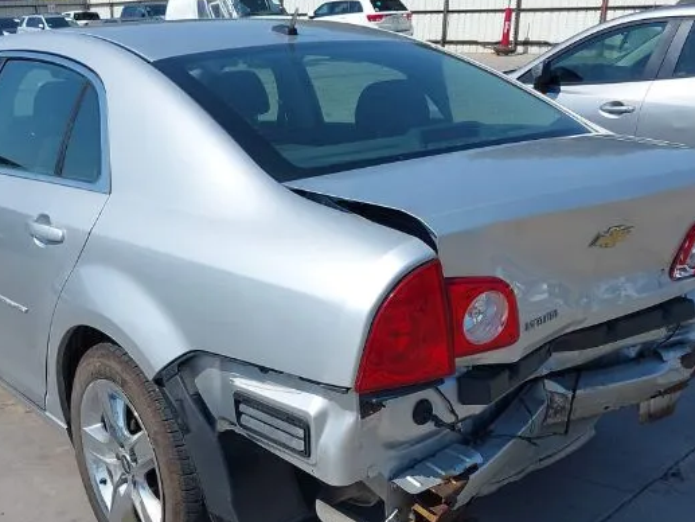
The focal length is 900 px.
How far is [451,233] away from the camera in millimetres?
2184

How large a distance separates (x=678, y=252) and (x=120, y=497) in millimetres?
1926

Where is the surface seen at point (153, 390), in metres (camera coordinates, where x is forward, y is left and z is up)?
(2.60, 0.57, -0.38)

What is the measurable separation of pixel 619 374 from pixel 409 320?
875 millimetres

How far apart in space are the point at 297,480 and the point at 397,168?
3.09ft

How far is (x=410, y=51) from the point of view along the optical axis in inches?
142

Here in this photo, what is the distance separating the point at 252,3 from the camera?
25783mm

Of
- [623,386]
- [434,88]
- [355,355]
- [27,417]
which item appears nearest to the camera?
[355,355]

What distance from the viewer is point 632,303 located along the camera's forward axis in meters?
2.64

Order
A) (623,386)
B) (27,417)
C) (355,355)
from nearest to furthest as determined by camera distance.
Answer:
(355,355), (623,386), (27,417)

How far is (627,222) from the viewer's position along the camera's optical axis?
2.57 meters

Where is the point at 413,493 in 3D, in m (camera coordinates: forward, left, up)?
(2.22, -0.16, -0.58)

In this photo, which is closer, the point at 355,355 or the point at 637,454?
the point at 355,355

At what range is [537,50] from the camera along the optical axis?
2552cm

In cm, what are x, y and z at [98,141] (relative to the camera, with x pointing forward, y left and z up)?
(295, 81, 39)

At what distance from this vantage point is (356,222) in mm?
2265

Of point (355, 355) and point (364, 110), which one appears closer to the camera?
point (355, 355)

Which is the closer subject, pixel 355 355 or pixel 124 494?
pixel 355 355

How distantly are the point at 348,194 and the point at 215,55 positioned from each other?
3.19 feet

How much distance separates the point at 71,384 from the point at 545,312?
1702 millimetres

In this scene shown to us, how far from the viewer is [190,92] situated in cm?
281

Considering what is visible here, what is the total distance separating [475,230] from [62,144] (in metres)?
1.63

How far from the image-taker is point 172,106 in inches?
109
